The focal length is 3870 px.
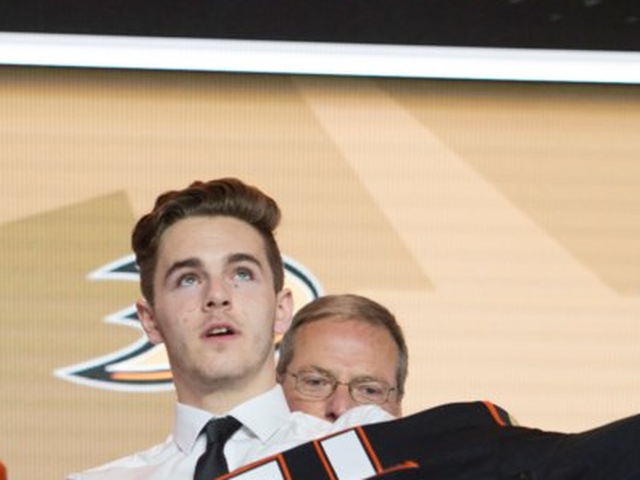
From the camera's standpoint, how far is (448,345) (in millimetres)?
5891

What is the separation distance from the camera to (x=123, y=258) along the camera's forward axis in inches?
229

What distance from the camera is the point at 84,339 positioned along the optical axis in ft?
18.9

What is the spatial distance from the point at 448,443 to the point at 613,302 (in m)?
1.90

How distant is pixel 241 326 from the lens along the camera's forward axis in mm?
4451

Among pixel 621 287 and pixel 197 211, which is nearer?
pixel 197 211

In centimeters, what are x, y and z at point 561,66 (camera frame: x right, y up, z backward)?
(37, 27, -601)

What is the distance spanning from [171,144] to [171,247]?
4.22 feet

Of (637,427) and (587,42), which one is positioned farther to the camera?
(587,42)

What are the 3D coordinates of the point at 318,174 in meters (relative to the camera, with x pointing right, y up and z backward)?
(0.00, 0.10, -5.90)

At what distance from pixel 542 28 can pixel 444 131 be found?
227 mm

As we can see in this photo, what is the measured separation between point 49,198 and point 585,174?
2.78 feet

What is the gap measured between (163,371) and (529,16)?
81 cm

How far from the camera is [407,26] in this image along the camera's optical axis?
5.97 metres

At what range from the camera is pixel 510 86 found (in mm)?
6009

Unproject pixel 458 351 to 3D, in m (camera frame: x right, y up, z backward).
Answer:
(0.21, -0.17, -5.90)

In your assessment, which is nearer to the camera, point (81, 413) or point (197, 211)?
point (197, 211)

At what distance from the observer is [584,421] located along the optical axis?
5.91 metres

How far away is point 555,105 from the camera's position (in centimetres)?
603

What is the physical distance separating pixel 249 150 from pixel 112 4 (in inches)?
12.0

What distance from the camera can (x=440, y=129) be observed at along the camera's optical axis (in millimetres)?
5963
